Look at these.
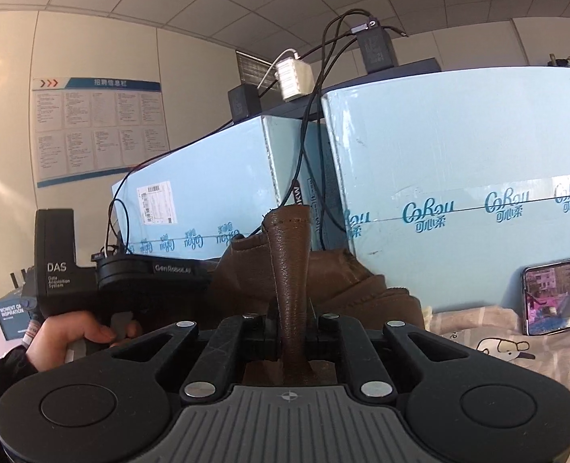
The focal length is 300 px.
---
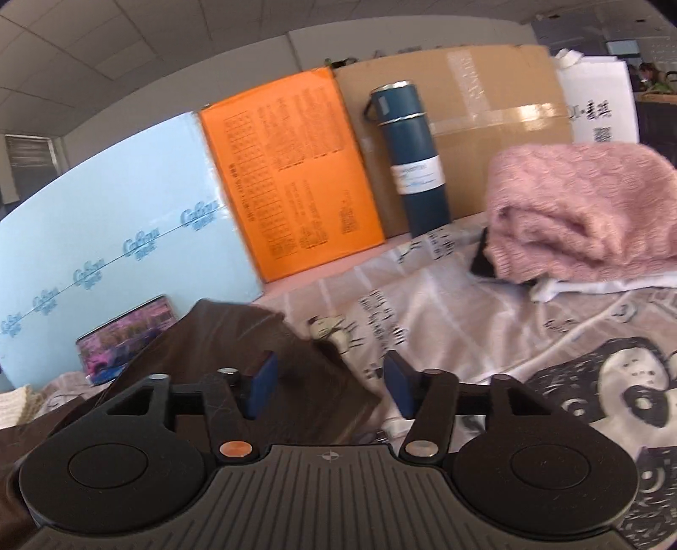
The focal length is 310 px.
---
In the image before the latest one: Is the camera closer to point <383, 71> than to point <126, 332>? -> No.
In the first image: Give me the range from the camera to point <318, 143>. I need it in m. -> 0.375 m.
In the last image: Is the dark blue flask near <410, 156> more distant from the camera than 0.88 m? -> No.
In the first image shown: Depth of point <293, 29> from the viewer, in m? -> 2.800 m.
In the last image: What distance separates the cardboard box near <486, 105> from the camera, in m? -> 0.400 m.
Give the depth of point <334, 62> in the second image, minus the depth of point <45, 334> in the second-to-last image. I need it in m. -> 3.039 m.
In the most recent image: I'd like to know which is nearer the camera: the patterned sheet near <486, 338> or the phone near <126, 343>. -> The patterned sheet.
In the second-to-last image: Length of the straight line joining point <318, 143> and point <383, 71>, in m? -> 0.126 m.
